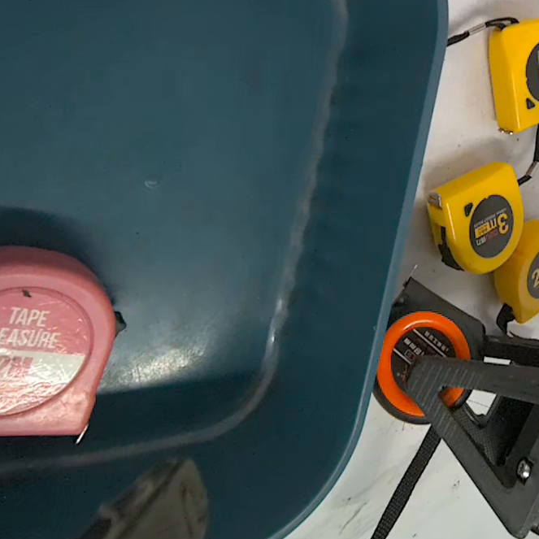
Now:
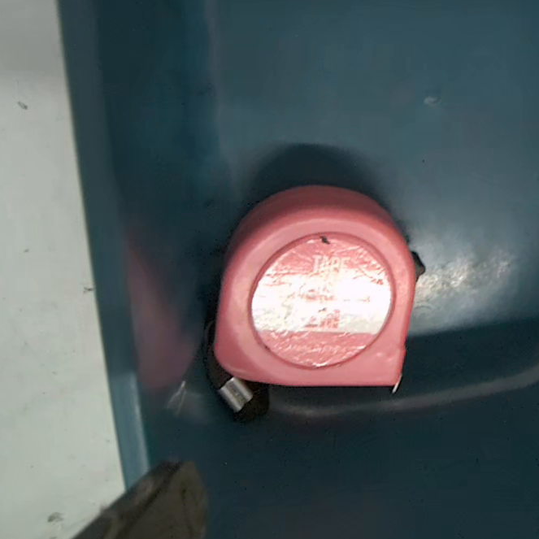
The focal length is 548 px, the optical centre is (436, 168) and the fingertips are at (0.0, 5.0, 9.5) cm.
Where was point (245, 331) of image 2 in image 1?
out of view
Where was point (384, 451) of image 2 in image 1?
[54, 508]
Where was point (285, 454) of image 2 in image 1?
out of view
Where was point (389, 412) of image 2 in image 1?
[67, 468]
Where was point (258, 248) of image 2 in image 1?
out of view
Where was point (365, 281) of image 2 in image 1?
[63, 333]
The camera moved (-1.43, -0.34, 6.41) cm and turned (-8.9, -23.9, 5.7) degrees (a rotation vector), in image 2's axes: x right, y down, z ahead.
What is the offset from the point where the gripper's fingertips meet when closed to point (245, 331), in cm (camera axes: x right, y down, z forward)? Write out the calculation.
Match in image 1: out of view, so can't triangulate
Estimated depth ~ 16.0 cm
Right of the camera ~ -5.6 cm
Down from the camera ~ 4.5 cm
From the fingertips = (right, down, depth) - fingertips = (-5.6, 4.5, 16.0) - (0.0, 5.0, 9.5) = (-5.6, -0.5, 6.5) cm
Between the fingers? no
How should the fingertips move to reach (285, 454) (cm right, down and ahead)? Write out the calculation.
Match in image 1: out of view, so can't triangulate
Estimated depth ~ 17.8 cm
Right of the camera ~ -4.9 cm
Down from the camera ~ 8.7 cm
From the fingertips = (right, down, depth) - fingertips = (-4.9, 8.7, 17.8) - (0.0, 5.0, 9.5) = (-4.9, 3.7, 8.3) cm
Between the fingers? no
